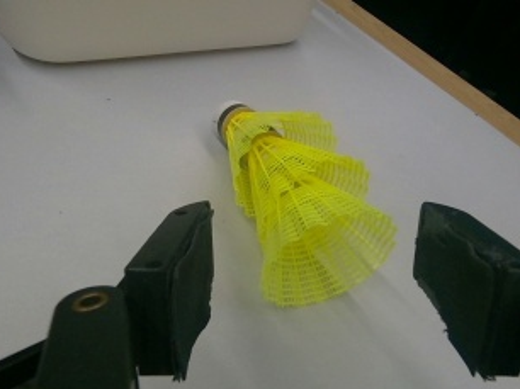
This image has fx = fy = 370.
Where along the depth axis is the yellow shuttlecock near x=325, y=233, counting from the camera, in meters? Its depth is about 0.194m.
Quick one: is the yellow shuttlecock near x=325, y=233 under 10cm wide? yes
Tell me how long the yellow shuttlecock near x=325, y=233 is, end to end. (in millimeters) My estimate is 99mm.
